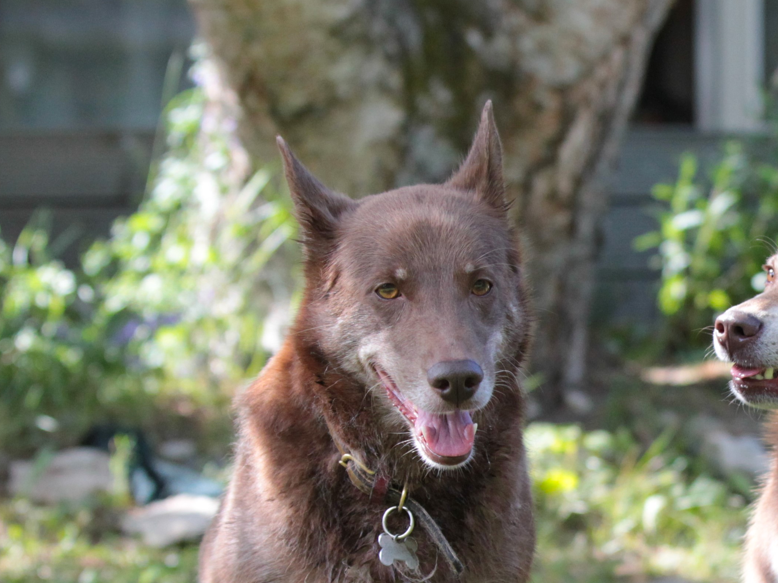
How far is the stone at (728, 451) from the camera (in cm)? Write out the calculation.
Edges: (687, 427), (769, 463)
Actual size ≈ 43.6 cm
Size in pixels = √((769 − 687)² + (463 − 427)²) = 90 px
Focal length ≈ 2980 px
Depth = focal length × actual size ÷ size in pixels = 2980 × 43.6 ÷ 90 = 1443.6 cm
